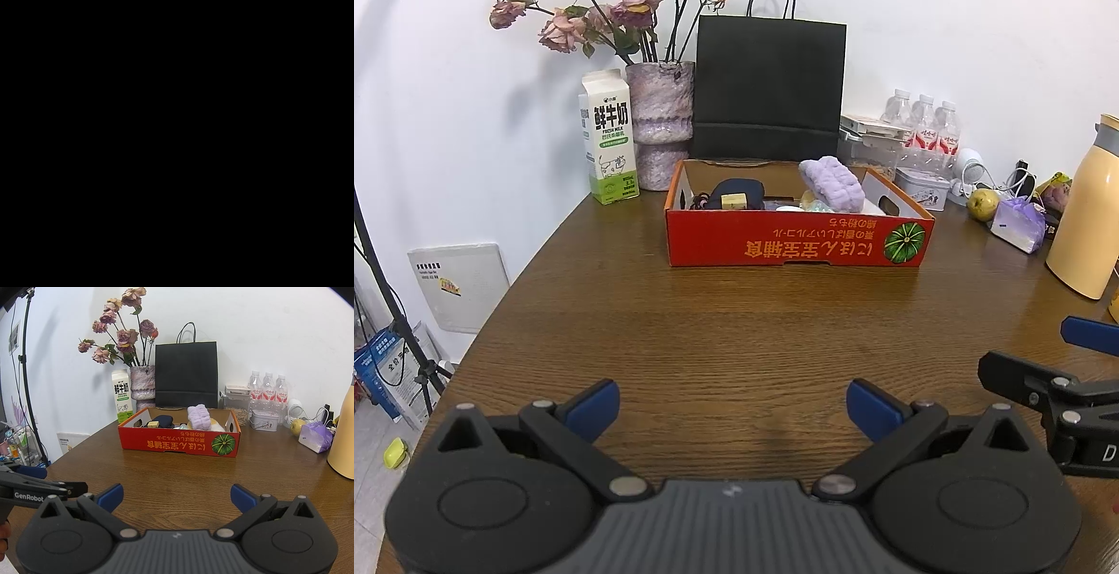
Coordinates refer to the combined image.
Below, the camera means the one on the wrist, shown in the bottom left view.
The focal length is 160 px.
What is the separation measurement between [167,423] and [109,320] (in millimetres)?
446

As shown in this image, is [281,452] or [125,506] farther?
[281,452]

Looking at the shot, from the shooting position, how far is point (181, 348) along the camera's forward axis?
1.810 feet

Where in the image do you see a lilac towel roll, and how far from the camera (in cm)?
[199,417], 45.1 cm

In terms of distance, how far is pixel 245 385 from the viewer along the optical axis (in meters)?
0.65

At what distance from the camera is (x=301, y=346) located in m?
0.48

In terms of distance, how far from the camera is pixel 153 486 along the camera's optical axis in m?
0.32

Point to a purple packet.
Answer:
(315, 437)

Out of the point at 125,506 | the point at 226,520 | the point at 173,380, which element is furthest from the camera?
the point at 173,380

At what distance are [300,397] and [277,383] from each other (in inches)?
5.82

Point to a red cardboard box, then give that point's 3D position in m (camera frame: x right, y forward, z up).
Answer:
(177,441), at (-0.002, 0.417, 0.011)

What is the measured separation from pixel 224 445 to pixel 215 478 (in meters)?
0.10

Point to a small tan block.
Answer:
(154, 424)

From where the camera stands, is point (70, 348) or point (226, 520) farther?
point (70, 348)

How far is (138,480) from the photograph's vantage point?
0.34 m

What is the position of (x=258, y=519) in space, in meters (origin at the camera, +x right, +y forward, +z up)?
(0.037, 0.064, -0.034)

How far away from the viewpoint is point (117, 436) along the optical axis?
55.6 cm

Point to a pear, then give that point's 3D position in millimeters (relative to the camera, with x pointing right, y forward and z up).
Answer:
(297, 424), at (446, 489, 83)

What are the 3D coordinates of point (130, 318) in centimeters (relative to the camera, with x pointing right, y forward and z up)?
(-23.7, 61.0, 63.8)

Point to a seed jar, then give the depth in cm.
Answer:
[238,406], 58.3 cm

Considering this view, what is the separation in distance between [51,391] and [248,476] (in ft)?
4.46

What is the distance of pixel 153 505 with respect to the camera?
0.27 m

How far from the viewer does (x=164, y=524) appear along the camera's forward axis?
237mm
